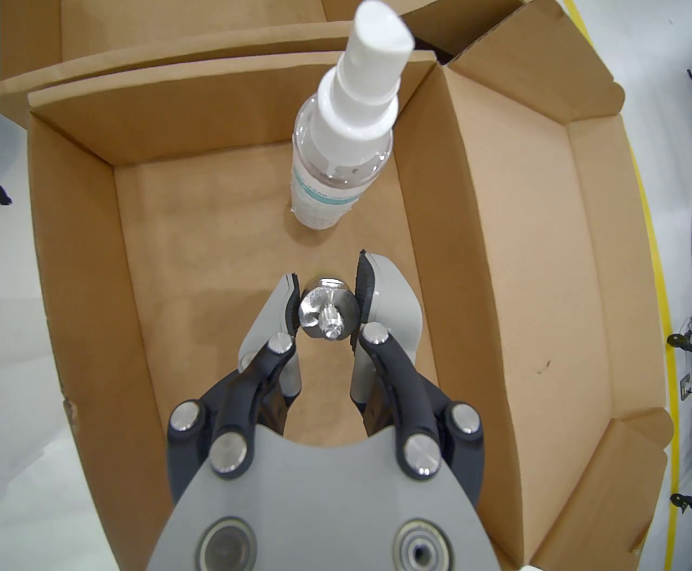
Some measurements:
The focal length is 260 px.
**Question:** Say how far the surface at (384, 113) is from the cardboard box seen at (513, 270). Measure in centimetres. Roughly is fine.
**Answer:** 13 cm.

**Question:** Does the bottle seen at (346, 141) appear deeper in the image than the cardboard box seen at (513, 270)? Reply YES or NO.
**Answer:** NO.

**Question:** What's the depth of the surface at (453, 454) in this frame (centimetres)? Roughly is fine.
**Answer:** 6 cm.

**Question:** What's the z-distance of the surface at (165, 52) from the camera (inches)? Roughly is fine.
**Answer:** 5 in.

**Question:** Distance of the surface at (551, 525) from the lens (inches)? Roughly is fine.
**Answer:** 6 in.

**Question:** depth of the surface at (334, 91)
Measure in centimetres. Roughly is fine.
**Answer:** 7 cm.

